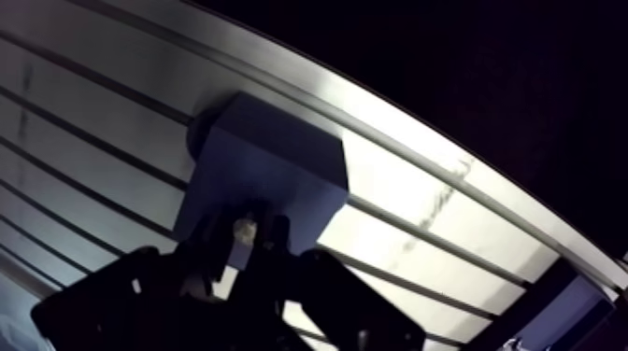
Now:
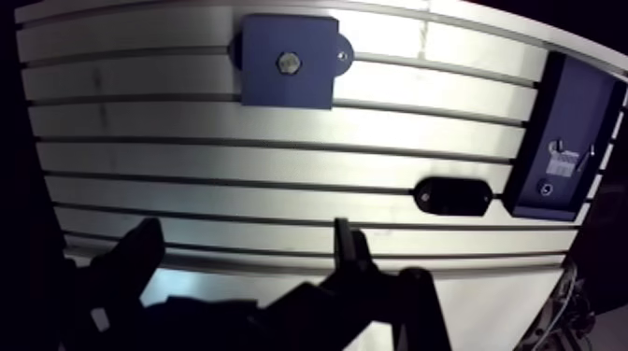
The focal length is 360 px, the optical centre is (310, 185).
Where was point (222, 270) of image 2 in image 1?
hidden
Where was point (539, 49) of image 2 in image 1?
[551, 252]
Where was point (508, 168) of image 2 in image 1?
[454, 349]
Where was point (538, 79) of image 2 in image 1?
[533, 281]
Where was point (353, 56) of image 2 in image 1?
[346, 197]
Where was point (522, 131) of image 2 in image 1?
[488, 322]
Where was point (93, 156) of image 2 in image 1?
[3, 160]
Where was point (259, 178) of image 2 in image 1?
hidden
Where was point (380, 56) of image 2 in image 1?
[376, 207]
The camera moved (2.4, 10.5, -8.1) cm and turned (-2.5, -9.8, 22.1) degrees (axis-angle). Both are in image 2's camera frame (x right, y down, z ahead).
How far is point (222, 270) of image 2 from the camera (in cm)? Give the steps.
Same point in image 1: hidden, so can't triangulate
Depth by eye ≈ 45.6 cm
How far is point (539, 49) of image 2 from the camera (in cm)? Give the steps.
Same point in image 1: (551, 252)
Lens distortion: too large to triangulate
Depth by eye ≈ 32.1 cm
